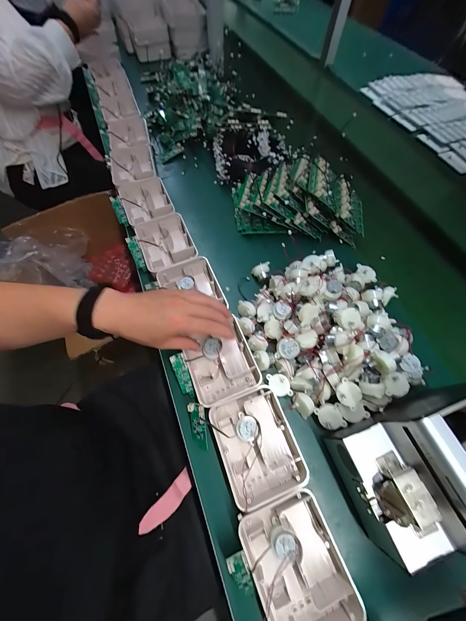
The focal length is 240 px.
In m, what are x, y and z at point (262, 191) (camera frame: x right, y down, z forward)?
(0.059, -0.242, 0.485)

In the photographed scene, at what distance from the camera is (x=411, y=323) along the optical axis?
65.5cm

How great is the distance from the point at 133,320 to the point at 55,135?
85.0cm

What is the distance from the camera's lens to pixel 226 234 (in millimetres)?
537

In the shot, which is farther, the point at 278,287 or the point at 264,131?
the point at 264,131

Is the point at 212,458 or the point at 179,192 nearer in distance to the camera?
the point at 212,458

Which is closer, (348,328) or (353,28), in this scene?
(348,328)

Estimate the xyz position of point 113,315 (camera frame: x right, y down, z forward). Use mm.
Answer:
(-149, 6, 299)

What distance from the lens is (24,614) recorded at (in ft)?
0.724

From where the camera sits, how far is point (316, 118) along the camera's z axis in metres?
0.924

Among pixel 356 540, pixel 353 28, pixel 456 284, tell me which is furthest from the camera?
pixel 353 28

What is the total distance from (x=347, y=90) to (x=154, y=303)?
0.971 meters

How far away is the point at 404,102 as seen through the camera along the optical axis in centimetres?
74.4

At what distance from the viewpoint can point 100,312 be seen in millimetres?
299

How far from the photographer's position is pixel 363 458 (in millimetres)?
275

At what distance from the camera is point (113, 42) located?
81.2cm

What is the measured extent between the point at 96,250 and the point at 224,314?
0.885 metres

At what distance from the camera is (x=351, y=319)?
13.74 inches

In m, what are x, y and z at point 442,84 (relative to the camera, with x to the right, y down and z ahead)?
(0.694, -0.750, 0.796)

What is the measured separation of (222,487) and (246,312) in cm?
25.9

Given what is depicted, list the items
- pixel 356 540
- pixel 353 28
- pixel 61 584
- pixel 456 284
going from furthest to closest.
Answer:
pixel 353 28 → pixel 456 284 → pixel 356 540 → pixel 61 584

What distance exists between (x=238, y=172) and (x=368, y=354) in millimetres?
482

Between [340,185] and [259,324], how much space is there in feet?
1.134
